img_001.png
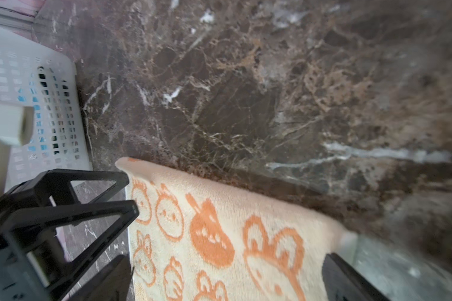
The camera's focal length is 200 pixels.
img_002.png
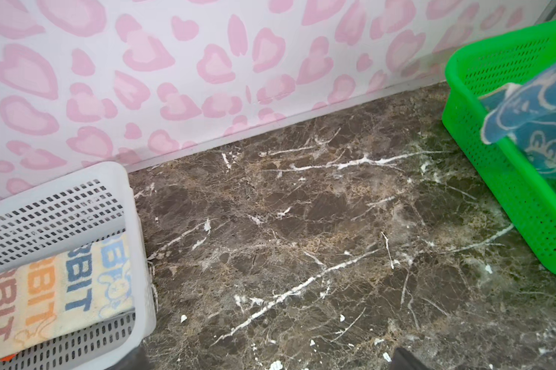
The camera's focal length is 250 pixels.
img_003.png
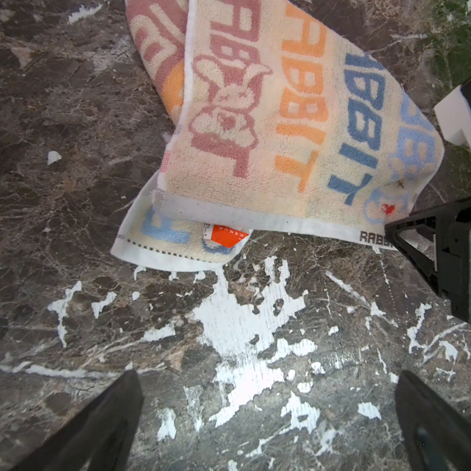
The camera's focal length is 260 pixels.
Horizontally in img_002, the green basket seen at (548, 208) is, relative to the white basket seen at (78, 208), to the right.
